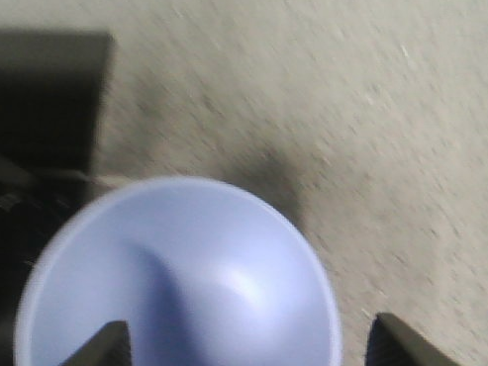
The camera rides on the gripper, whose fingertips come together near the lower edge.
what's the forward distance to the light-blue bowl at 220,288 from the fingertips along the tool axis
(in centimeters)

15.4 centimeters

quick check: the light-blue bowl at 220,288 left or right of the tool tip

left

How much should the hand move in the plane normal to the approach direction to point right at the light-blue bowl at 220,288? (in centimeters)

1.8 centimeters left, 6.6 centimeters down

